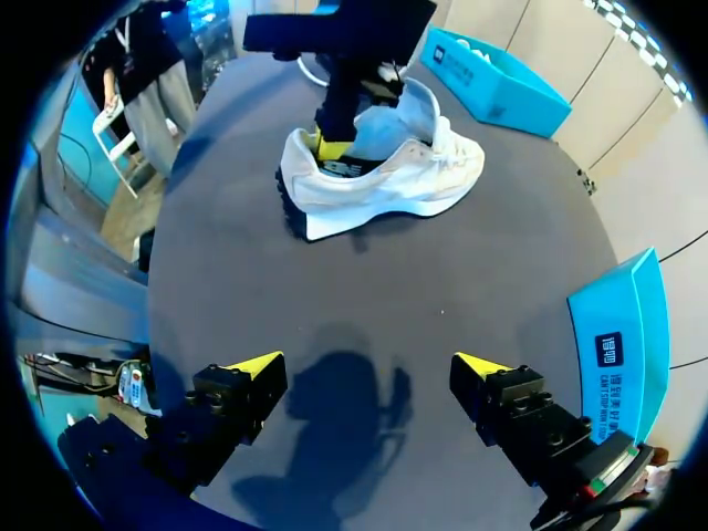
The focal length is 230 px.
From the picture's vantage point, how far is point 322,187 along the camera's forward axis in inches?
7.91

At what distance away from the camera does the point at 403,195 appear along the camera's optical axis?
0.786 feet

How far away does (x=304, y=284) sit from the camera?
255mm

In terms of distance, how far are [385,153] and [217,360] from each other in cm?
31.2

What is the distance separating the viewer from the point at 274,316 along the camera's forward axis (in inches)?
9.48

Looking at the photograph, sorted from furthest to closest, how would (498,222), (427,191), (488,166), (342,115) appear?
(488,166), (498,222), (427,191), (342,115)

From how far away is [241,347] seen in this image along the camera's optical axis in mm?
225

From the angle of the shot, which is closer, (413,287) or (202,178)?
(413,287)

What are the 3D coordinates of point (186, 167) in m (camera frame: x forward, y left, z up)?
(0.294, 0.334, 0.191)

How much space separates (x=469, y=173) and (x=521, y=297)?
18.8 cm

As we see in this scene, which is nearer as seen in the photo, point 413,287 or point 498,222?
point 413,287

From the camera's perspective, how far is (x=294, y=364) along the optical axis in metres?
0.228

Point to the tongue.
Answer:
(415, 104)

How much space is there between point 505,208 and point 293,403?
0.405 meters

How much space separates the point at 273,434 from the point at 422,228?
31.1 centimetres

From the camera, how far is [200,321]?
0.743ft

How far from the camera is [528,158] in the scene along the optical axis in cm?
38.6

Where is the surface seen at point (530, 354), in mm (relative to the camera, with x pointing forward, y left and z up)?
(254, -225, -115)
